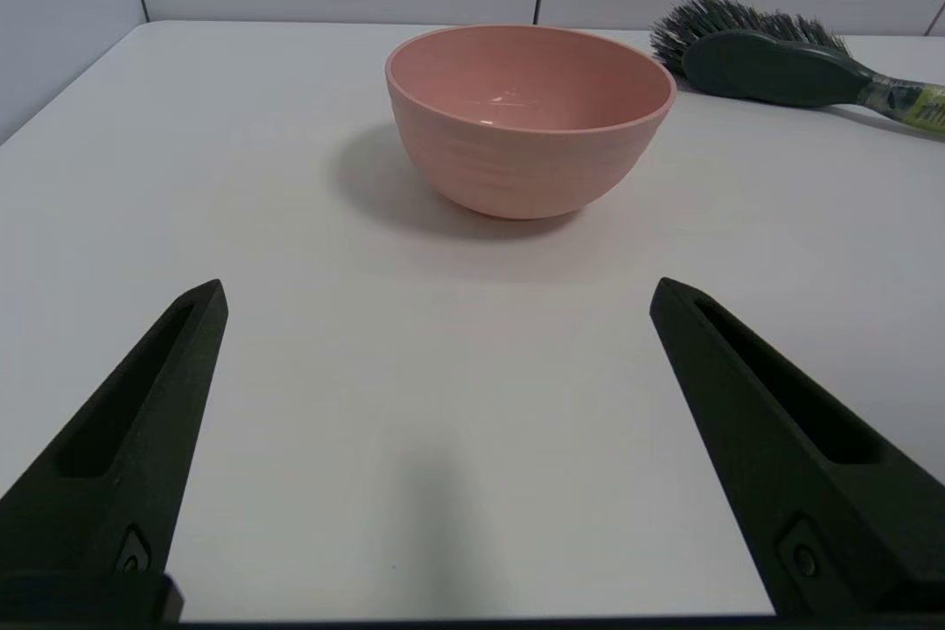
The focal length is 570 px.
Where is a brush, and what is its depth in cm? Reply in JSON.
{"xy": [747, 53], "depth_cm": 42.8}
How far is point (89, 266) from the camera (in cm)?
29.0
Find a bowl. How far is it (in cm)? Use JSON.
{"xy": [533, 103], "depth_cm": 36.0}
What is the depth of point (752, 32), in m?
0.421
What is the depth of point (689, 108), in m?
0.439
